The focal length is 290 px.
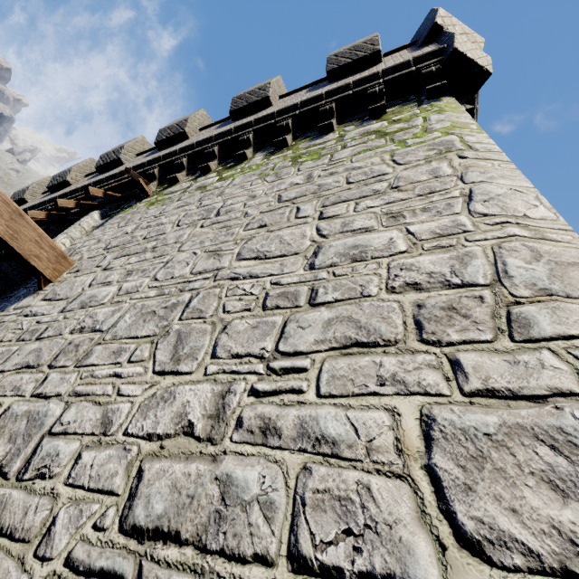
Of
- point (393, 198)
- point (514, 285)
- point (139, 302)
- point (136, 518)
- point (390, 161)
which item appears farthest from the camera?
point (390, 161)

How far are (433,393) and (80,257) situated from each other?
6238 mm

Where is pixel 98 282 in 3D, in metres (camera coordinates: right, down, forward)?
(-2.76, -0.10, 4.18)

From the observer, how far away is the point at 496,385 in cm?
139

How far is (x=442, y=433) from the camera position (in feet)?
4.34

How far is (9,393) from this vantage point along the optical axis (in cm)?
283

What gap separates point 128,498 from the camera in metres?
1.61

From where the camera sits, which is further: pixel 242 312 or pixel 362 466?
pixel 242 312

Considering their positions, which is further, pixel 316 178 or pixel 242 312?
pixel 316 178

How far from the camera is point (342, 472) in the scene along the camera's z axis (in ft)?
4.42

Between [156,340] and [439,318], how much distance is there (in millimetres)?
2315

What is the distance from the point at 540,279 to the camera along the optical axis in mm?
1737

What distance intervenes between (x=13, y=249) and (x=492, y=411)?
6186mm

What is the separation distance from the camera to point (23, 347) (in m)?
3.46

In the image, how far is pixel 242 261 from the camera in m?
3.17

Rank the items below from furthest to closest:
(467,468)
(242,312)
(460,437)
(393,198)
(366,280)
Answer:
(393,198) → (242,312) → (366,280) → (460,437) → (467,468)

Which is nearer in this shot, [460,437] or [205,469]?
[460,437]

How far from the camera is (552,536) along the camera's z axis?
3.25 ft

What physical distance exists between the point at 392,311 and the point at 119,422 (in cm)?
206

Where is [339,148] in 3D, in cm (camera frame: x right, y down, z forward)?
(84, -237, 487)

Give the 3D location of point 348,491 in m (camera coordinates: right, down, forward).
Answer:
(0.26, 0.90, 1.29)

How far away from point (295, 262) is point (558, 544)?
229 cm

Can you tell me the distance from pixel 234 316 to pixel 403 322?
1.36 metres
